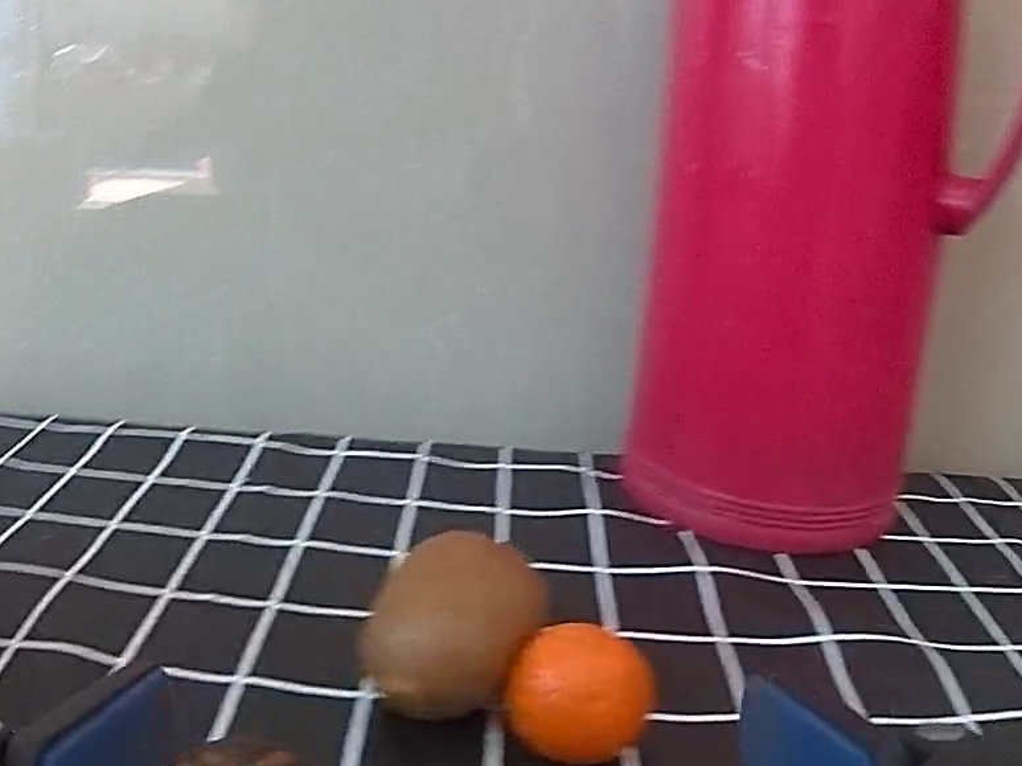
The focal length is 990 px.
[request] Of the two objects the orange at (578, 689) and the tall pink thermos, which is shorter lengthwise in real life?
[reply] orange
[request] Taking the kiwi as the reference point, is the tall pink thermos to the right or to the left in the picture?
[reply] right
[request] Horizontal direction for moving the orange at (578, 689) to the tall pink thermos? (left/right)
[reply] right
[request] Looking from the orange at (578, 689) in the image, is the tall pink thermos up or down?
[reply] up
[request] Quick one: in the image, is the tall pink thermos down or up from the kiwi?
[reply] up
